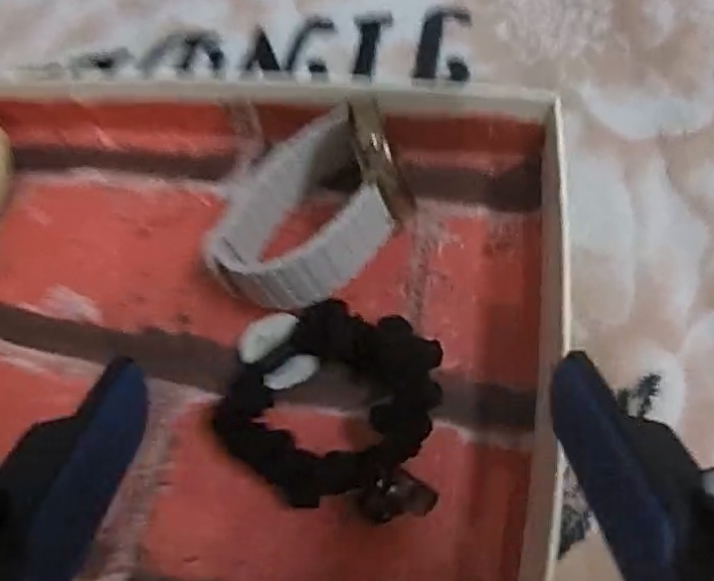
[request] What's the depth to the spot at pixel (x=473, y=293)?
[reply] 20 cm
[request] What's the depth to the spot at pixel (x=46, y=100)?
[reply] 24 cm
[request] What's the depth to the spot at pixel (x=304, y=169)?
[reply] 22 cm
[request] What's the depth to the spot at pixel (x=592, y=152)?
[reply] 22 cm
[request] What's the depth to the spot at pixel (x=263, y=421)?
[reply] 19 cm
[request] What's the depth to the spot at pixel (x=47, y=348)?
[reply] 21 cm
